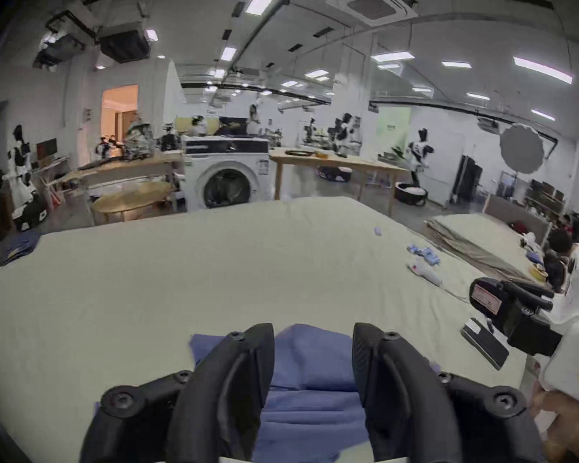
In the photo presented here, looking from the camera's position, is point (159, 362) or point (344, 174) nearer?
point (159, 362)

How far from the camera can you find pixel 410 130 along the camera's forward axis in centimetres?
393.0

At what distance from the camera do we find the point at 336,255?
632mm

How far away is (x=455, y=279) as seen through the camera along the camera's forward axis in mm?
532

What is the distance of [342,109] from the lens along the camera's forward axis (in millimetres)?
5767

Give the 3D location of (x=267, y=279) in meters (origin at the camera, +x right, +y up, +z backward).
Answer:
(-0.058, -0.122, -0.504)

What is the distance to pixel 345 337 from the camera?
0.354 metres

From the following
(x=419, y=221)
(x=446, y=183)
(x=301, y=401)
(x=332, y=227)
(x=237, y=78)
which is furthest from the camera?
(x=237, y=78)

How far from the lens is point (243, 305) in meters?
0.420

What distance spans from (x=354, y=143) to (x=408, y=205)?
1835 millimetres

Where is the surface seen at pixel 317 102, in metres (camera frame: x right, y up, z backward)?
(0.984, 5.125, -6.992)

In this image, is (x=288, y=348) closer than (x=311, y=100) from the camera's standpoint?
Yes

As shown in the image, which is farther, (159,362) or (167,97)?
(167,97)

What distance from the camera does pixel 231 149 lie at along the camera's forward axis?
124.4 centimetres

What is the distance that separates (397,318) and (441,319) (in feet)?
0.444

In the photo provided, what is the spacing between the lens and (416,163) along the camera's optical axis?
3.292m

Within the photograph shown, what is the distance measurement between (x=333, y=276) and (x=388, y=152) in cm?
482.5

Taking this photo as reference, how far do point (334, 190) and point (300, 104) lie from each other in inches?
203.98

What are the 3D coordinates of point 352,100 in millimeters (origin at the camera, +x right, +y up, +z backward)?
(1972, 4385, -5640)

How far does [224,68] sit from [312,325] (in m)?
8.753

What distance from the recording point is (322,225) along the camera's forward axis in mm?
813

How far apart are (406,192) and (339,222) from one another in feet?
10.915

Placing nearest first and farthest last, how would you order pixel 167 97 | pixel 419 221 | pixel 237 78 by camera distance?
1. pixel 419 221
2. pixel 167 97
3. pixel 237 78
